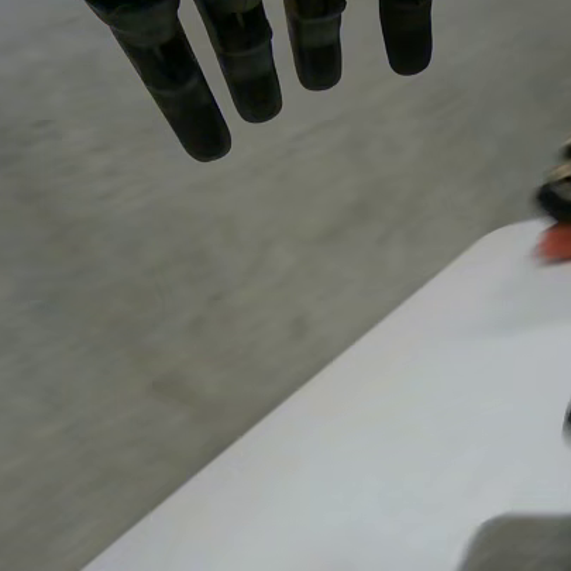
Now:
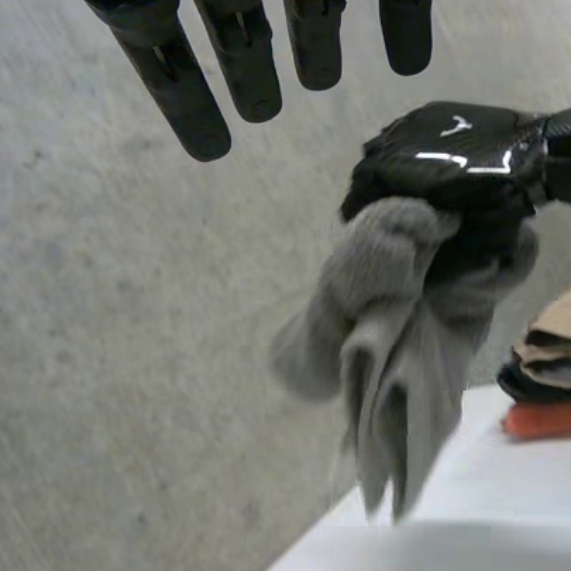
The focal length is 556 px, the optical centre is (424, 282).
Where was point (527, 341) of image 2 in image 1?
[564, 159]
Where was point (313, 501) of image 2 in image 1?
[357, 319]
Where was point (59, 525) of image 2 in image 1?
[131, 322]
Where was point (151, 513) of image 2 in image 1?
[209, 319]
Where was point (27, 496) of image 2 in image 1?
[100, 296]
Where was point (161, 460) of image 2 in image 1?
[214, 273]
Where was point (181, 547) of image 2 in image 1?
[238, 350]
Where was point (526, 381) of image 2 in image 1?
[561, 200]
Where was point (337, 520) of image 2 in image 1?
[379, 336]
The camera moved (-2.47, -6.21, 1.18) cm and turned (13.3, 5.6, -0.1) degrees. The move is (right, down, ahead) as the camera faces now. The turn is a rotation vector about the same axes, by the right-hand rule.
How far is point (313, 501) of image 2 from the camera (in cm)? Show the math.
Match in image 1: (357, 319)
Lens distortion: small
Without the rotation = (357, 319) rotated by (-13.3, -5.6, 0.1) degrees = (296, 455)
Disparity in y = 455 - 501 = -46 px
Pixels from centre = 455 - 282 = 173 px
Depth = (focal length * move down - pixels from centre * move ahead) / disparity = (556 * (-6.21) - 173 * 1.18) / (-46) = (-3452.76 - 204.14) / (-46) = -3656.9 / (-46) = 79.5 cm
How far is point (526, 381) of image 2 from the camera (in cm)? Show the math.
Match in image 1: (561, 200)
Lens distortion: small
Without the rotation = (561, 200) rotated by (-13.3, -5.6, 0.1) degrees = (504, 330)
Disparity in y = 330 - 381 = -51 px
Pixels from centre = 330 - 282 = 48 px
Depth = (focal length * move down - pixels from centre * move ahead) / disparity = (556 * (-6.21) - 48 * 1.18) / (-51) = (-3452.76 - 56.64) / (-51) = -3509.4 / (-51) = 68.8 cm
